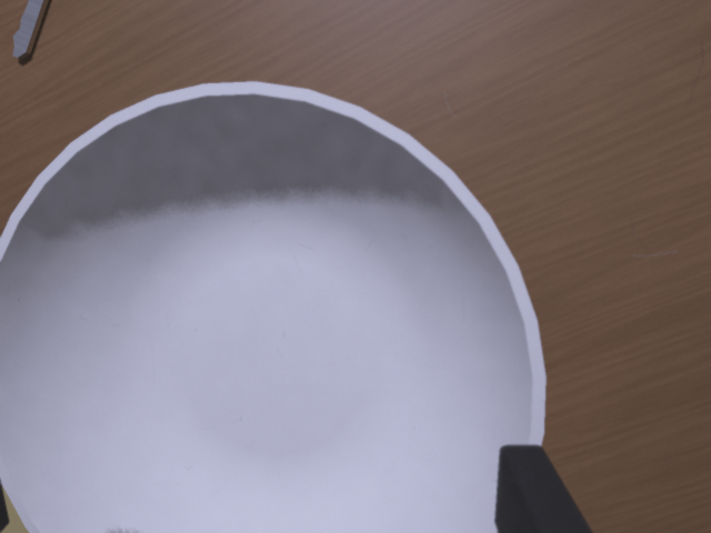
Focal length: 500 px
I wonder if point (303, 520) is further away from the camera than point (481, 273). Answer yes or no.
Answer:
yes
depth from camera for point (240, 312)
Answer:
around 16.2cm
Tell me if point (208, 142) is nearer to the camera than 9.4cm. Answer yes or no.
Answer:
no
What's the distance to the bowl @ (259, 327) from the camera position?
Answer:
around 16.2cm
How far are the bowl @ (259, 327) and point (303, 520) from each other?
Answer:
around 6.3cm
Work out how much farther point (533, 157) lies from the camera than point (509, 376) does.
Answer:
around 2.2cm
